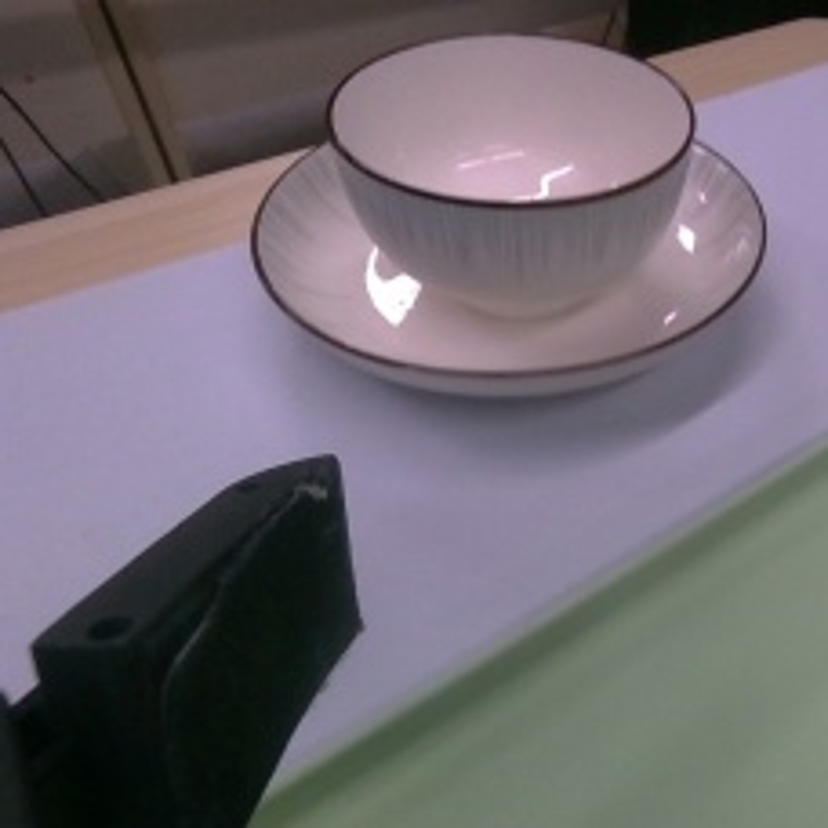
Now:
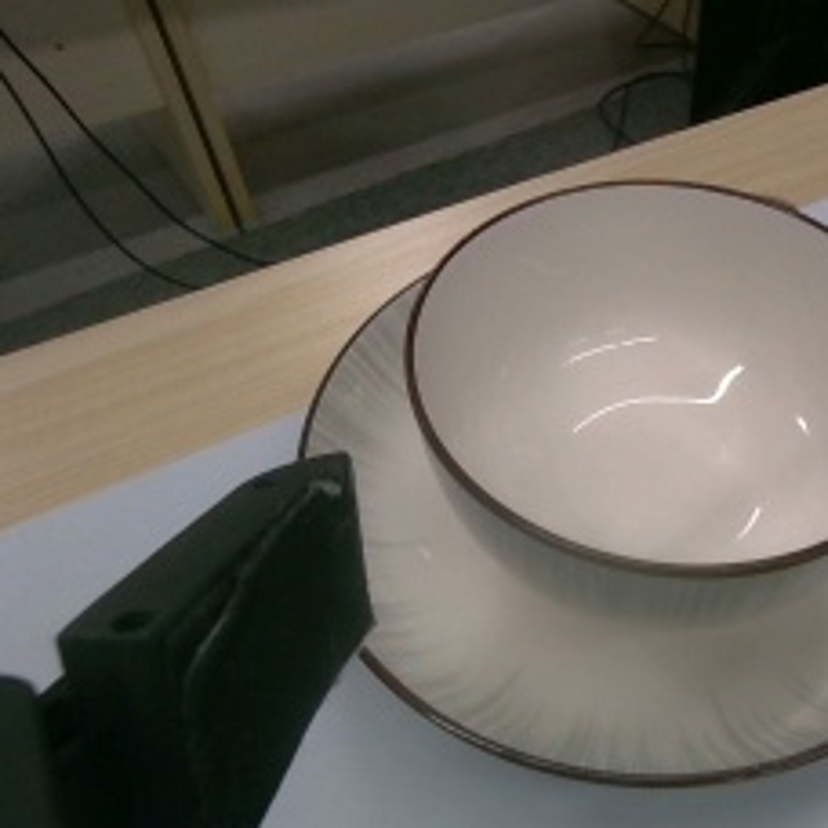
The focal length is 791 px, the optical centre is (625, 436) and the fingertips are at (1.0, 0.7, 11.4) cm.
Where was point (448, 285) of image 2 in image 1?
[357, 90]
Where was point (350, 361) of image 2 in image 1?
[289, 180]
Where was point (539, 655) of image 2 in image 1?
[449, 341]
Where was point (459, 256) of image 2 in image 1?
[365, 72]
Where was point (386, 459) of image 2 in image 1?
[323, 249]
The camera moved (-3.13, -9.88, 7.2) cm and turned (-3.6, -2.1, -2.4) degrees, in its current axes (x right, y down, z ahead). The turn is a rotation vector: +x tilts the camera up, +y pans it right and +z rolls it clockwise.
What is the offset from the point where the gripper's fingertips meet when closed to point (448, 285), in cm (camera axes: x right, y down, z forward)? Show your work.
In image 1: (357, 90)
Lens distortion: small
Corrected for the turn = (357, 90) rotated by (3.6, 2.1, 2.4) degrees = (397, 23)
Parallax in y = 23 - 285 = -262 px
Pixels from centre = 23 - 436 = -413 px
Depth = (focal length * move down - pixels from centre * move ahead) / parallax = (791 * (-9.88) - (-413) * 7.2) / (-262) = (-7815.08 - (-2973.6)) / (-262) = -4841.48 / (-262) = 18.5 cm
Right of the camera = (x - centre x) * depth / focal length = (448 - 625) * 18.5 / 791 = -4.1 cm
Down from the camera = (y - centre y) * depth / focal length = (285 - 436) * 18.5 / 791 = -3.5 cm
From the fingertips = (right, down, depth) - fingertips = (-4.1, -3.5, 18.5) - (1.0, 0.7, 11.4) = (-5.1, -4.2, 7.1) cm
Between the fingers? no
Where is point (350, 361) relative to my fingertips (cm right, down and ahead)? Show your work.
In image 1: (289, 180)
Lens distortion: small
Corrected for the turn = (289, 180) rotated by (3.6, 2.1, 2.4) degrees = (327, 115)
Parallax in y = 115 - 361 = -246 px
Pixels from centre = 115 - 436 = -321 px
Depth = (focal length * move down - pixels from centre * move ahead) / parallax = (791 * (-9.88) - (-321) * 7.2) / (-246) = (-7815.08 - (-2311.2)) / (-246) = -5503.88 / (-246) = 22.4 cm
Right of the camera = (x - centre x) * depth / focal length = (350 - 625) * 22.4 / 791 = -7.8 cm
Down from the camera = (y - centre y) * depth / focal length = (361 - 436) * 22.4 / 791 = -2.1 cm
From the fingertips = (right, down, depth) - fingertips = (-7.8, -2.1, 22.4) - (1.0, 0.7, 11.4) = (-8.8, -2.8, 11.0) cm
Between the fingers? no
